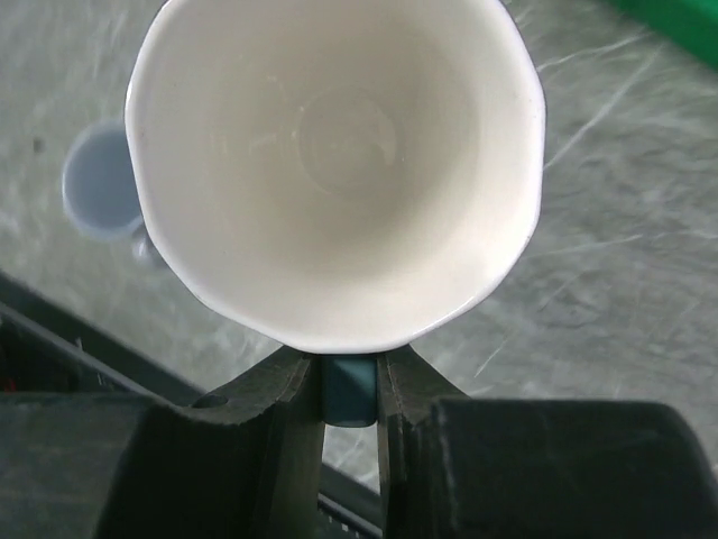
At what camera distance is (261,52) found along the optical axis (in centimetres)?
9.4

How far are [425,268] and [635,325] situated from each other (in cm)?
28.2

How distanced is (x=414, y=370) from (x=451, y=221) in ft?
0.113

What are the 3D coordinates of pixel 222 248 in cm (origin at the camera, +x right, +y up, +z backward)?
(-3.2, 0.4, -9.9)

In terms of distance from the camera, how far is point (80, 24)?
17.88 inches

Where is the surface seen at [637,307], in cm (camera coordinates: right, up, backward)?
(19.5, -2.9, -31.5)

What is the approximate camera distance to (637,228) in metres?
0.318

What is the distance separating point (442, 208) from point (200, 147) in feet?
0.184

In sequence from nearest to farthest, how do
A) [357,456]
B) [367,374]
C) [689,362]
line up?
[357,456], [367,374], [689,362]

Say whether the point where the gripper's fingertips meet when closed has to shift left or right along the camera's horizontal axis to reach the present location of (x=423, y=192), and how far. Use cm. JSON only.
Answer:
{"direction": "right", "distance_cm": 1.9}

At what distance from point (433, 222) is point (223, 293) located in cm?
5.0

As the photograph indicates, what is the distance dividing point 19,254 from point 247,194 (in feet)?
1.605

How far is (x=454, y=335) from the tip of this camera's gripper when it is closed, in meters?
0.212

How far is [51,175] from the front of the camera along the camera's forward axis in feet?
1.488

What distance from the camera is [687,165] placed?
312mm

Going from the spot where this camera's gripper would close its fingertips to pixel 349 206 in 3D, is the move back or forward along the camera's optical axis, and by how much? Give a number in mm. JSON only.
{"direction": "back", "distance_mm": 37}

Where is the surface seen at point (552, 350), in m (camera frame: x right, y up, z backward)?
(0.138, -0.062, -0.327)

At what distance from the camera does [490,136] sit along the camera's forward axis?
0.092 metres

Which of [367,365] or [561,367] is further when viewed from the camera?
[561,367]

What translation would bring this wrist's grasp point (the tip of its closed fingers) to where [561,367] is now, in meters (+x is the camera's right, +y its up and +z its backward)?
(0.149, -0.056, -0.176)

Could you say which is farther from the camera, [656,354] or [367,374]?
[656,354]

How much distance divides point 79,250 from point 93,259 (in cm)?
2.1

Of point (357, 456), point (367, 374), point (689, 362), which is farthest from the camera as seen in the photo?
point (689, 362)

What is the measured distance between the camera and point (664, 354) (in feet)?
1.014

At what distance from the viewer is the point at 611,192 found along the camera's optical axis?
1.061 ft

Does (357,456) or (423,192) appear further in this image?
(423,192)

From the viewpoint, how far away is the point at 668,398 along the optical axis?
1.008 ft
